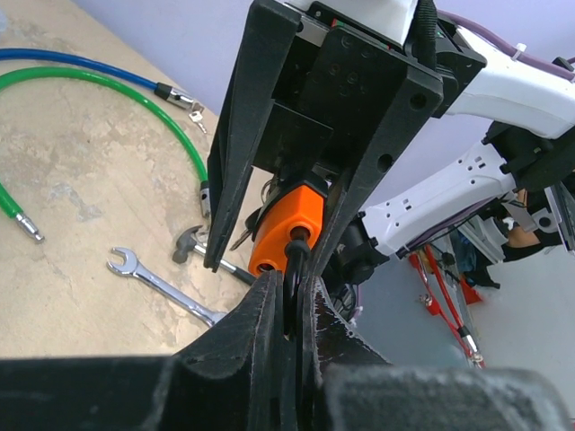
less depth (point (269,57) vs point (97,136)): point (269,57)
point (39,64) z distance from camera: 0.53 m
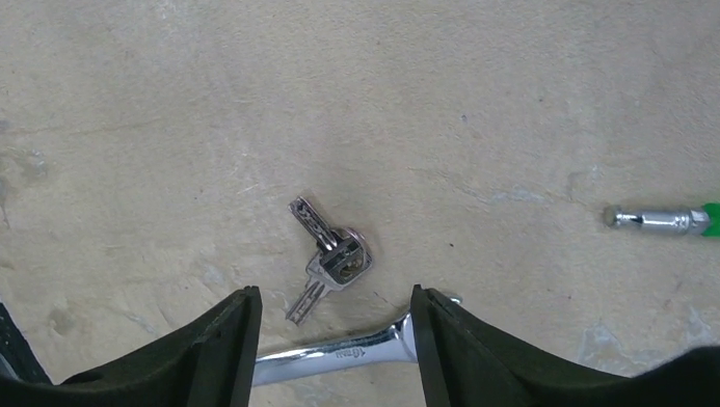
point (332,280) z distance from camera: 0.19 m
